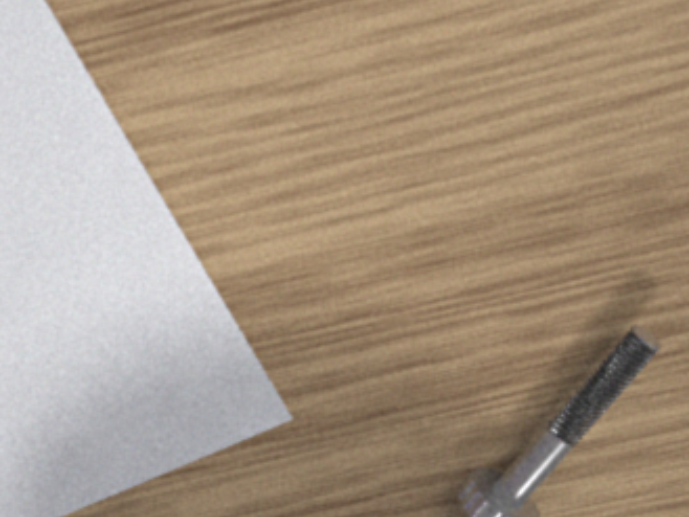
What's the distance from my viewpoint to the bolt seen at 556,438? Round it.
It's about 0.22 m away.
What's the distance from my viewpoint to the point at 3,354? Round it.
It's about 0.21 m away.
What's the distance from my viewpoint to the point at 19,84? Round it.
It's about 0.19 m away.
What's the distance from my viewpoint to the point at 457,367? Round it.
It's about 0.22 m away.
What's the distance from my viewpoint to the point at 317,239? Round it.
It's about 0.20 m away.
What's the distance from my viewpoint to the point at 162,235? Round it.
It's about 0.20 m away.
